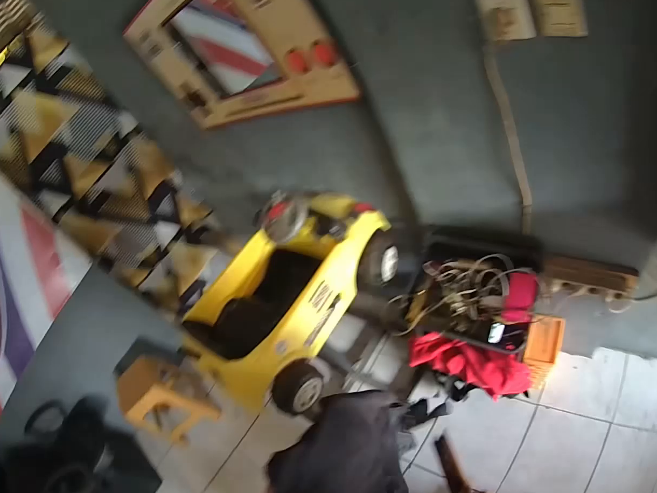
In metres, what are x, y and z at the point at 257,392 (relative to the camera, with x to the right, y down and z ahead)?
(-0.159, 0.354, 0.729)

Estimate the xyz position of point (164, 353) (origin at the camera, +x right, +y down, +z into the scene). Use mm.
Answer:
(-919, 629, 1659)

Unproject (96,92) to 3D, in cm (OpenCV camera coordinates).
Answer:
(-112.0, -78.0, 121.0)

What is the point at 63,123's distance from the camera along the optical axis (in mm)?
1135

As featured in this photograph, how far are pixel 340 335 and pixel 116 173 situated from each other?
1.393 m

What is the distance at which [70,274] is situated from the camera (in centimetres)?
124.8

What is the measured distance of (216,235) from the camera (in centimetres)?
199.3

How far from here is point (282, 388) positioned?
0.768 meters

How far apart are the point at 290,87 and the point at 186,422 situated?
1.715 metres

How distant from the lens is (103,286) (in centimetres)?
133.9

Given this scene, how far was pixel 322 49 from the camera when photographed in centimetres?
62.2

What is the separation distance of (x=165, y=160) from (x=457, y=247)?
150.3 centimetres

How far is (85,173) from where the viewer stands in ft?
4.323

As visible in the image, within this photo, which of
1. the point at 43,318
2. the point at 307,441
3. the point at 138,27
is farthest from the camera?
the point at 43,318

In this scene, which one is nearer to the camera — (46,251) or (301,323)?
(301,323)

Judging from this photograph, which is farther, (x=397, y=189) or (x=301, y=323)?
(x=397, y=189)

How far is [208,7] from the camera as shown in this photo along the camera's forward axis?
5.322 ft

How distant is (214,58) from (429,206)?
5.624 feet

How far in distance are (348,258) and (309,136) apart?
1.233ft

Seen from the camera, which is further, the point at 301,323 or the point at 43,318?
the point at 43,318

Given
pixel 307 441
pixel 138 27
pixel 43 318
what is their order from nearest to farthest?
1. pixel 307 441
2. pixel 138 27
3. pixel 43 318

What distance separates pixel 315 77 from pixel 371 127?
7.11 inches

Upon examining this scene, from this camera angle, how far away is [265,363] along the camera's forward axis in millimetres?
719
